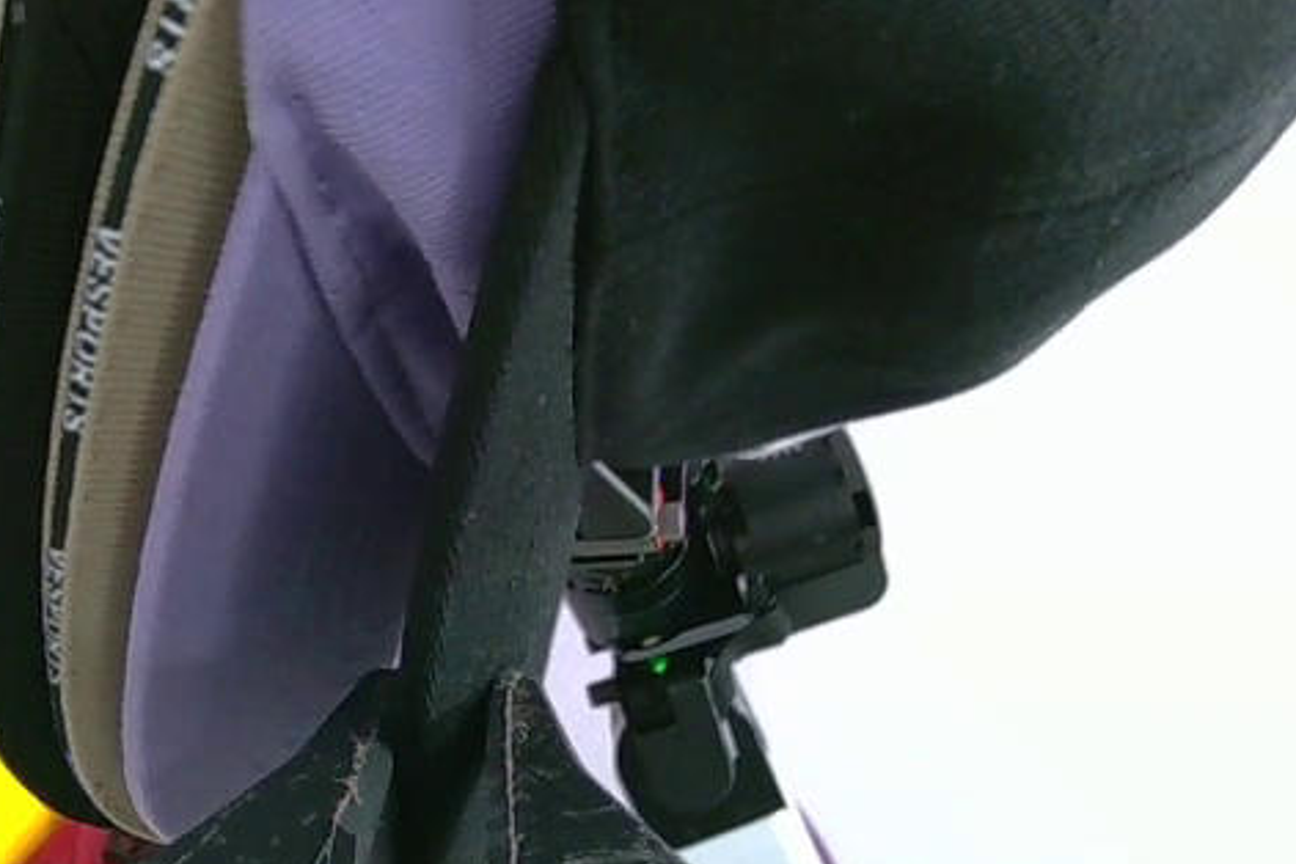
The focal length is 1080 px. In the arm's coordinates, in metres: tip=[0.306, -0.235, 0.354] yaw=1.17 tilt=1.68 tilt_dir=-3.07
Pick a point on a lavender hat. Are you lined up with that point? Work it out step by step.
Lavender hat: at (334, 323)
Spot straight below the gripper: (202, 754)
Offset right in the image ≈ -0.055 m (as if seen from straight overhead; perspective puts the point's pixel right of the landing spot)
Offset up in the image ≈ -0.016 m (as if seen from straight overhead; perspective puts the point's pixel above the landing spot)
Image right, in the arm's axes = (cos(yaw), sin(yaw)) = (cos(1.17), sin(1.17)) = (0.390, 0.921)
Image up, in the arm's axes = (-sin(yaw), cos(yaw)) = (-0.921, 0.390)
Move = offset right × image right + offset up × image up = -0.055 × (0.390, 0.921) + (-0.016) × (-0.921, 0.390) = (-0.007, -0.057) m
Target = tip + move = (0.306, -0.235) + (-0.007, -0.057) = (0.299, -0.292) m
Length of the move = √((-0.007)² + (-0.057)²) = 0.057 m
Lined up (within 0.02 m)? 0.057 ≥ 0.02, so no
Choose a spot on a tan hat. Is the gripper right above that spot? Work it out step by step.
Tan hat: at (158, 323)
Spot straight below the gripper: (202, 754)
Offset right in the image ≈ -0.060 m
Offset up in the image ≈ -0.018 m (as if seen from straight overhead; perspective puts the point's pixel above the landing spot)
Image right, in the arm's axes = (cos(yaw), sin(yaw)) = (cos(1.17), sin(1.17)) = (0.390, 0.921)
Image up, in the arm's axes = (-sin(yaw), cos(yaw)) = (-0.921, 0.390)
Move = offset right × image right + offset up × image up = -0.060 × (0.390, 0.921) + (-0.018) × (-0.921, 0.390) = (-0.007, -0.062) m
Target = tip + move = (0.306, -0.235) + (-0.007, -0.062) = (0.299, -0.297) m
Length of the move = √((-0.007)² + (-0.062)²) = 0.062 m
Lined up (within 0.02 m)? 0.062 ≥ 0.02, so no
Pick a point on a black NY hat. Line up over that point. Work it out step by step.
Black NY hat: at (925, 158)
Spot straight below the gripper: (202, 754)
Offset right in the image ≈ -0.057 m (as if seen from straight overhead; perspective puts the point's pixel right of the landing spot)
Offset up in the image ≈ -0.021 m (as if seen from straight overhead; perspective puts the point's pixel above the landing spot)
Image right, in the arm's axes = (cos(yaw), sin(yaw)) = (cos(1.17), sin(1.17)) = (0.390, 0.921)
Image up, in the arm's axes = (-sin(yaw), cos(yaw)) = (-0.921, 0.390)
Move = offset right × image right + offset up × image up = -0.057 × (0.390, 0.921) + (-0.021) × (-0.921, 0.390) = (-0.003, -0.061) m
Target = tip + move = (0.306, -0.235) + (-0.003, -0.061) = (0.303, -0.296) m
Length of the move = √((-0.003)² + (-0.061)²) = 0.061 m
Lined up before moving (within 0.02 m)? 0.061 ≥ 0.02, so no
